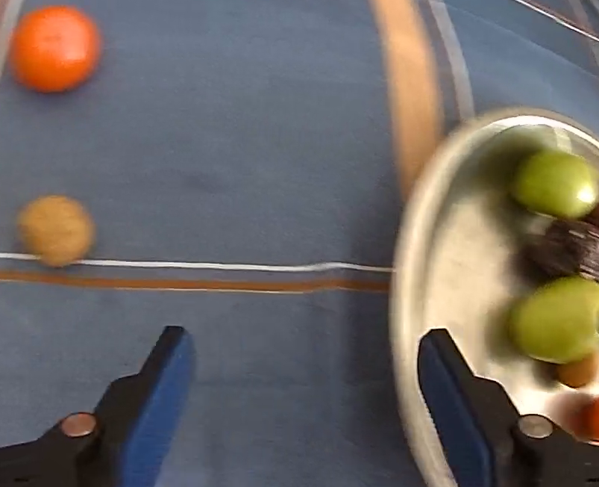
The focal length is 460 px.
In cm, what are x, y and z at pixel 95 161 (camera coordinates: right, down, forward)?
(-7.8, -3.0, 16.1)

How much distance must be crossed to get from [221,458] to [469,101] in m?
0.205

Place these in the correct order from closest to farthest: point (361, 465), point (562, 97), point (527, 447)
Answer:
point (527, 447) → point (361, 465) → point (562, 97)

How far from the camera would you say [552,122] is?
20.9 centimetres

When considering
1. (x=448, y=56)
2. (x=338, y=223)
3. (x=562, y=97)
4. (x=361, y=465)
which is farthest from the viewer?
(x=562, y=97)

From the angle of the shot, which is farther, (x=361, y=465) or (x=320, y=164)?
(x=320, y=164)

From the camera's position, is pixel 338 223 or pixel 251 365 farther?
pixel 338 223

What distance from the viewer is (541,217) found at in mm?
225

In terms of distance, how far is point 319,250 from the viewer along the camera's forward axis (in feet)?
0.588

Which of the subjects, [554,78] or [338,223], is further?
[554,78]

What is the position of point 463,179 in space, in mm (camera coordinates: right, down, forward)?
(74, -28, 195)

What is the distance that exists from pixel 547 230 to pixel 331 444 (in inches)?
5.74

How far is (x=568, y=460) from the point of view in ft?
0.205

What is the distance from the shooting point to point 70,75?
0.152m

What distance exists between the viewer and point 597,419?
188 mm

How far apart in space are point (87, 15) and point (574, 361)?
0.275 meters

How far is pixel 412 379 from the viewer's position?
145 mm

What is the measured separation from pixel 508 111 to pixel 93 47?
0.187 metres

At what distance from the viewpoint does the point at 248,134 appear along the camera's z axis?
182mm

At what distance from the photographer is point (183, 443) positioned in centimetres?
14.5

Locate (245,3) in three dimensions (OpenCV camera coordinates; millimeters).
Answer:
(-26, -116, 199)

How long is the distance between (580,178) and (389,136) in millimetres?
104

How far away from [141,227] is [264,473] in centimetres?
10.0
